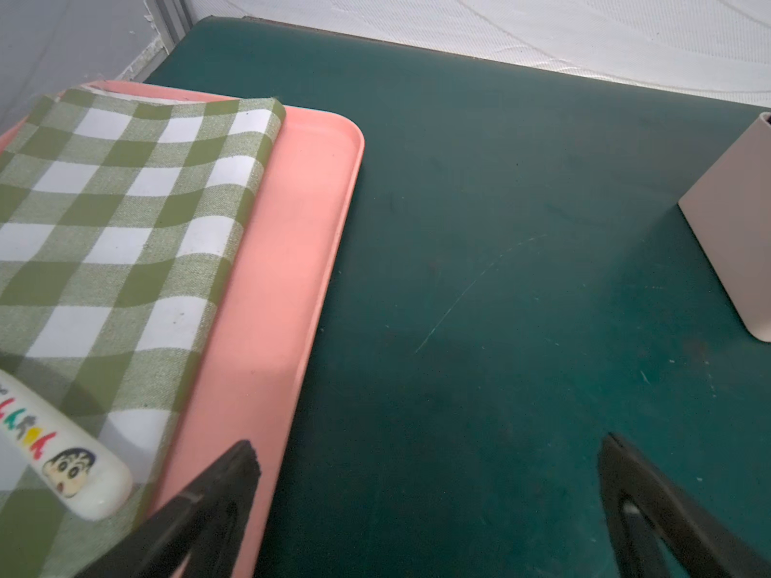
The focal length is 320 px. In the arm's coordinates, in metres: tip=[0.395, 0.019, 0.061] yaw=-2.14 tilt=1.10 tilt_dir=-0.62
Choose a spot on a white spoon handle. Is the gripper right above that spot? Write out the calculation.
White spoon handle: pixel (47, 445)
Where the gripper would land: (405, 485)
Offset right in the picture ~ -0.124 m
Offset up in the picture ~ 0.007 m
Picture right, in the arm's axes = (cos(yaw), sin(yaw)) = (cos(-2.14), sin(-2.14)) = (-0.539, -0.842)
Picture up, in the arm's axes = (-sin(yaw), cos(yaw)) = (0.842, -0.539)
Move = offset right * picture right + offset up * picture up = -0.124 * (-0.539, -0.842) + 0.007 * (0.842, -0.539) = (0.073, 0.101) m
Target = tip + move = (0.395, 0.019) + (0.073, 0.101) = (0.468, 0.120) m
Distance to move = sqrt(0.073**2 + 0.101**2) = 0.125 m
Lined up (within 0.02 m)? 0.125 >= 0.02, so no
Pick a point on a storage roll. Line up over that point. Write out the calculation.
Storage roll: pixel (769, 241)
Where the gripper would land: (405, 485)
Offset right in the picture ~ 0.200 m
Offset up in the picture ~ 0.107 m
Picture right, in the arm's axes = (cos(yaw), sin(yaw)) = (cos(-2.14), sin(-2.14)) = (-0.539, -0.842)
Picture up, in the arm's axes = (-sin(yaw), cos(yaw)) = (0.842, -0.539)
Move = offset right * picture right + offset up * picture up = 0.200 * (-0.539, -0.842) + 0.107 * (0.842, -0.539) = (-0.018, -0.226) m
Target = tip + move = (0.395, 0.019) + (-0.018, -0.226) = (0.377, -0.207) m
Distance to move = sqrt((-0.018)**2 + (-0.226)**2) = 0.227 m
Lined up already (within 0.02 m)? 0.227 >= 0.02, so no
